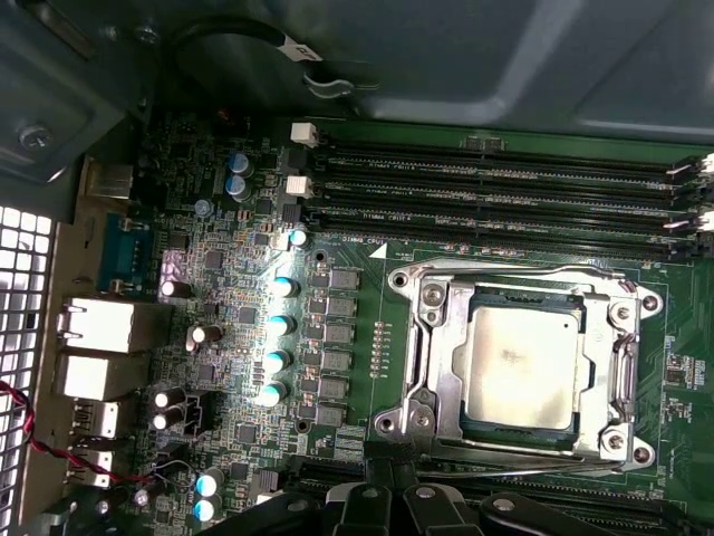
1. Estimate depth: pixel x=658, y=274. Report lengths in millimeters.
166
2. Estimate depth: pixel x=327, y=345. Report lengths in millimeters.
170
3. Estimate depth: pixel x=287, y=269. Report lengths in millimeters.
176
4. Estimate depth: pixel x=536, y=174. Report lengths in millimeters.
169
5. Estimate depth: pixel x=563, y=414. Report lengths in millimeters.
157
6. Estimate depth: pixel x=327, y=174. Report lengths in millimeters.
173
